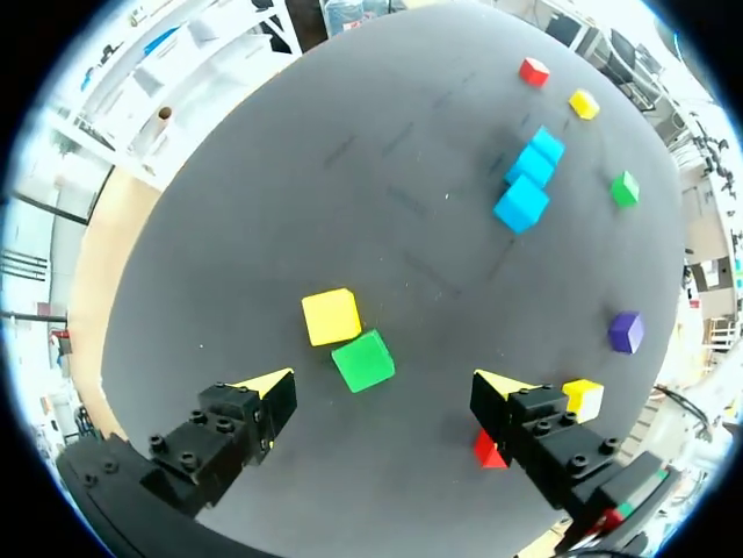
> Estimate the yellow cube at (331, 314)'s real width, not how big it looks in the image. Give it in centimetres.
3.3 cm
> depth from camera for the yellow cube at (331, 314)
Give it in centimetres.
14.8 cm
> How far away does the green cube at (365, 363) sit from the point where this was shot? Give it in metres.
0.144 m
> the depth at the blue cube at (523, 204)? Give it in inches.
5.9 in
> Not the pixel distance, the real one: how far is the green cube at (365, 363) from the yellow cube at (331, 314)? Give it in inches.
1.4 in
